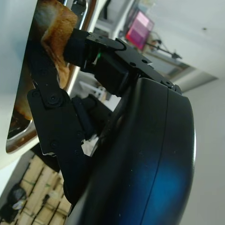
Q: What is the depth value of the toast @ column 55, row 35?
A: Approximately 9.0 centimetres.
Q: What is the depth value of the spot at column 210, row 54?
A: Approximately 275.3 centimetres.
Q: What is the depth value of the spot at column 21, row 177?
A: Approximately 295.4 centimetres.
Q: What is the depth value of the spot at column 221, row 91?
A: Approximately 299.3 centimetres.
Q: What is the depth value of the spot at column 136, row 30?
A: Approximately 142.4 centimetres.
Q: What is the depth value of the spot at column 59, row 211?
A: Approximately 287.0 centimetres.
